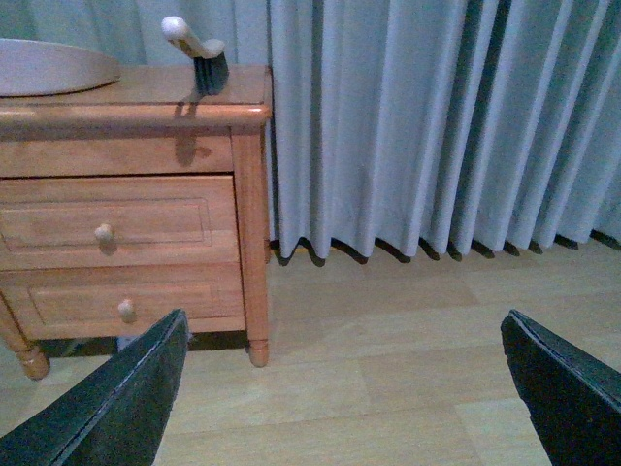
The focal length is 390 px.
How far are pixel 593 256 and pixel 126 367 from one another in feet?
4.482

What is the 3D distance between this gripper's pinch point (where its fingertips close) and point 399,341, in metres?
0.800

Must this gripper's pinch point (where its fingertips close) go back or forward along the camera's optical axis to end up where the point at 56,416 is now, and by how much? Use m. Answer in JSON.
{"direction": "back", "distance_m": 0.035}

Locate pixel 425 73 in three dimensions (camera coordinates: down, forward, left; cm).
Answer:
(-34.4, 80.4, -24.1)

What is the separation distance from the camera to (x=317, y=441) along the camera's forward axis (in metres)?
0.645

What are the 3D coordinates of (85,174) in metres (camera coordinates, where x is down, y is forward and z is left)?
(-0.085, 0.512, 0.299)

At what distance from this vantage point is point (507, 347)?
9.9 centimetres

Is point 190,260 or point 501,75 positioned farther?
point 501,75

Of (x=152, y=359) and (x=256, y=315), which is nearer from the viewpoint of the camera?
(x=152, y=359)

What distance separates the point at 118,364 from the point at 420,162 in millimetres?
874

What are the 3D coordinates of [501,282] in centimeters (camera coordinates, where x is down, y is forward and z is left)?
(11.9, 103.3, -51.3)

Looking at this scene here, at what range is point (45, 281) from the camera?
0.594 m

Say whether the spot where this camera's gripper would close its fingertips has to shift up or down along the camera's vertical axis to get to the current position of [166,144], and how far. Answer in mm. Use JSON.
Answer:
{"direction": "up", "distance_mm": 145}

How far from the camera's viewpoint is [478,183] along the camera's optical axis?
0.929 m

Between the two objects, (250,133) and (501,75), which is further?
(501,75)

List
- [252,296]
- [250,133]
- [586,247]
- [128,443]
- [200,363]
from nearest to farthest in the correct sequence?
1. [128,443]
2. [250,133]
3. [252,296]
4. [200,363]
5. [586,247]

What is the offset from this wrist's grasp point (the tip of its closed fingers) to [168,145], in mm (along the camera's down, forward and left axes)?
(-143, 402, 193)

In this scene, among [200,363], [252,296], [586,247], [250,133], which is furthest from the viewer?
[586,247]

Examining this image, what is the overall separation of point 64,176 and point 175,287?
0.224 metres

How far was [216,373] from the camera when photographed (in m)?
0.761

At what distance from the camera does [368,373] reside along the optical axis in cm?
77.1

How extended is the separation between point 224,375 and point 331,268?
436mm

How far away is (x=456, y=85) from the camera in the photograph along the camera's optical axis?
2.731 feet

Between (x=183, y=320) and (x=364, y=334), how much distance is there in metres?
0.807

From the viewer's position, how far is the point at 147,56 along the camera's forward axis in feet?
2.476

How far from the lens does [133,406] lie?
0.076 meters

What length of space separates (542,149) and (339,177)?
482mm
